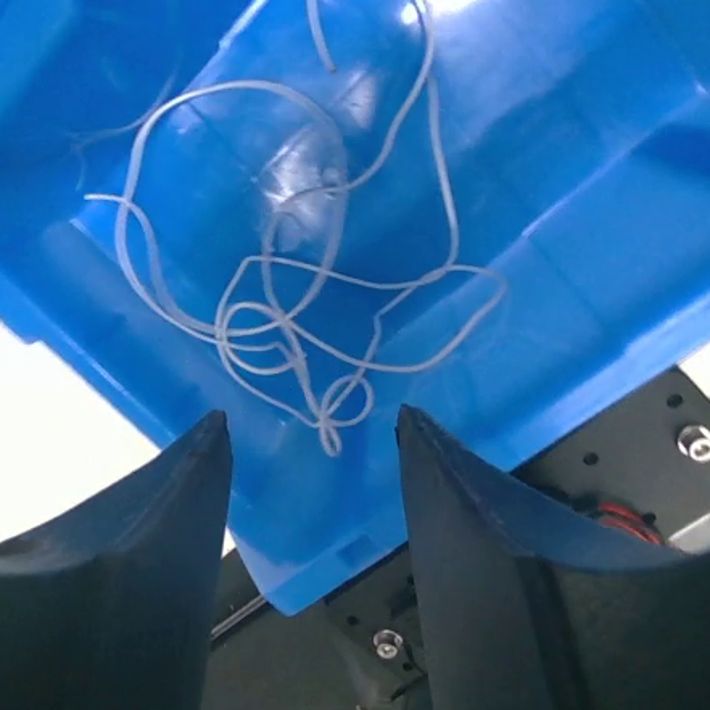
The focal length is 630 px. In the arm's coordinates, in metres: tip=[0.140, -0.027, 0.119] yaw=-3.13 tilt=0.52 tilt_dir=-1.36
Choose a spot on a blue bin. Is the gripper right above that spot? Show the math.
Blue bin: pixel (636, 97)
Where the gripper would land: (346, 287)
Error right in the picture ≈ 0.098 m
Error up in the picture ≈ 0.070 m
Picture right, in the arm's axes = (cos(yaw), sin(yaw)) = (cos(-3.13), sin(-3.13)) = (-1.000, -0.012)
Picture up, in the arm's axes = (-sin(yaw), cos(yaw)) = (0.012, -1.000)
Move = error right × picture right + error up × picture up = 0.098 × (-1.000, -0.012) + 0.070 × (0.012, -1.000) = (-0.097, -0.071) m
Goal = tip + move = (0.140, -0.027) + (-0.097, -0.071) = (0.043, -0.098) m
Distance to move = √((-0.097)² + (-0.071)²) = 0.120 m
Lined up (within 0.02 m)? 0.120 ≥ 0.02, so no
